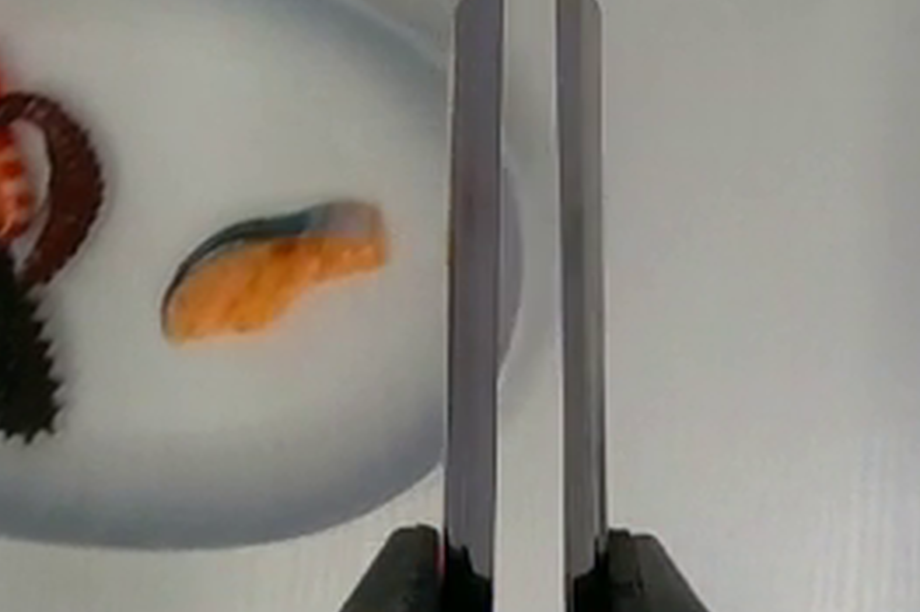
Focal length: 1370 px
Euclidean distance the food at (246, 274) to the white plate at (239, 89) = 61 mm
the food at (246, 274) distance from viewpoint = 434 mm
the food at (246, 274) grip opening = 31 mm
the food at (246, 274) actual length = 78 mm
